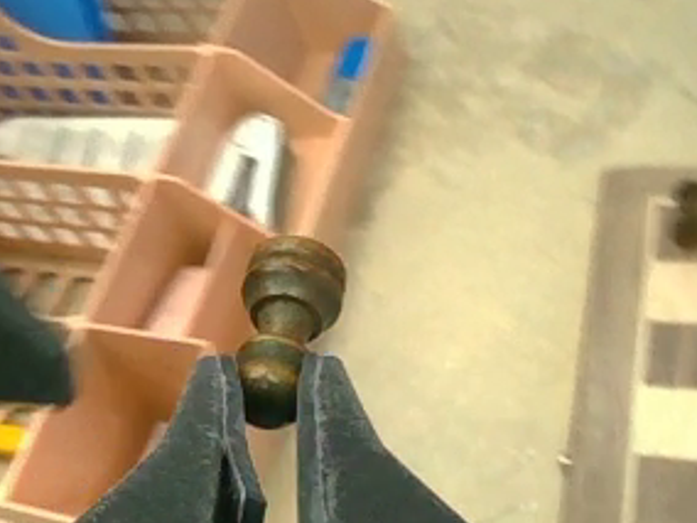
In this photo, of the spot at pixel [455, 413] and the spot at pixel [6, 241], the one closer to the camera is the spot at pixel [455, 413].
The depth of the spot at pixel [685, 386] is 17.2 in.
The extra depth of the spot at pixel [585, 126] over the spot at pixel [573, 509] is 5.3 in.
The camera sees the spot at pixel [487, 413] at a depth of 18.8 in.
The spot at pixel [6, 241] and the spot at pixel [573, 509] sit about 13.3 in from each other.
The range from the camera to the spot at pixel [57, 187] is 20.6 in.
The distance from the spot at pixel [487, 413] to the spot at pixel [685, 386] is 3.4 in.
